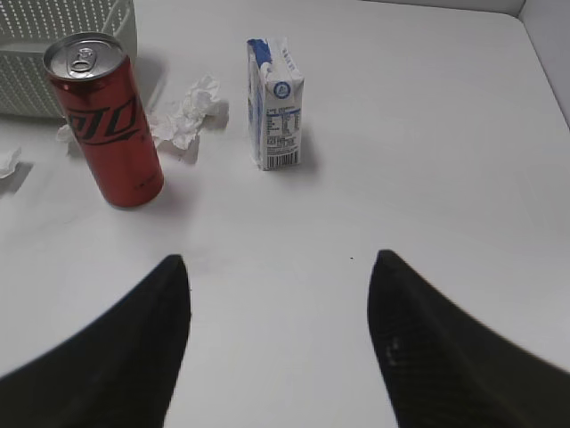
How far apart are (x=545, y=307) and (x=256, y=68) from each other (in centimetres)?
29.8

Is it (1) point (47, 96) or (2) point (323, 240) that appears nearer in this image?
(2) point (323, 240)

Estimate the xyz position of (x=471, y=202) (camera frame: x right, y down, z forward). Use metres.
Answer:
(0.170, 0.005, 0.406)

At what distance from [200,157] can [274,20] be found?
0.270 meters

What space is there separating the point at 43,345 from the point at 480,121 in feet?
1.500

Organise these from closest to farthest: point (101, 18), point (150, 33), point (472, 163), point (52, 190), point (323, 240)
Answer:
point (323, 240) < point (52, 190) < point (472, 163) < point (101, 18) < point (150, 33)

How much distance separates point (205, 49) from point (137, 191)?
0.251 m

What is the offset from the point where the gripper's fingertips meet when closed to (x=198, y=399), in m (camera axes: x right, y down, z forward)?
(-0.058, 0.109, 0.171)

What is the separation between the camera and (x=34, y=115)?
448mm

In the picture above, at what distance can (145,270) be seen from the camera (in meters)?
0.354

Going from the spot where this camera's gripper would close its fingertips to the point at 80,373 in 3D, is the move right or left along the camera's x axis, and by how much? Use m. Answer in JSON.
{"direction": "left", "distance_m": 0.031}

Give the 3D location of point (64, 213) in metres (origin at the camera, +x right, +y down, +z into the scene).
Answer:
(-0.196, 0.014, 0.388)

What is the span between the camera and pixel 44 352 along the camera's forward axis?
0.310m

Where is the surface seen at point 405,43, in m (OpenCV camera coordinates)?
(0.154, -0.200, 0.571)

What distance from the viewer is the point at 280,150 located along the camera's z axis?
0.404 metres

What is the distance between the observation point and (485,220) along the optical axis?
394mm

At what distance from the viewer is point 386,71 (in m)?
0.531

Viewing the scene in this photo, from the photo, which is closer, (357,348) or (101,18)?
(357,348)

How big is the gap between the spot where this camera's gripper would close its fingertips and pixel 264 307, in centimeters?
22.3

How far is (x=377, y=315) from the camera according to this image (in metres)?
0.114

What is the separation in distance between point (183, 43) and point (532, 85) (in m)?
0.428

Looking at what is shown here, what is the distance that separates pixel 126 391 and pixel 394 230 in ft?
1.091

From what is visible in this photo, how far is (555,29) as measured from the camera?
0.533m

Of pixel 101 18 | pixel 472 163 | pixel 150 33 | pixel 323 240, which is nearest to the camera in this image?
pixel 323 240

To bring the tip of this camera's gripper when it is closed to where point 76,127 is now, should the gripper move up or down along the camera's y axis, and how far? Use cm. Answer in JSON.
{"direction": "up", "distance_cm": 7.6}

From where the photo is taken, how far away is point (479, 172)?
0.430 metres

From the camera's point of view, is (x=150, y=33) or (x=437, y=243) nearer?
(x=437, y=243)
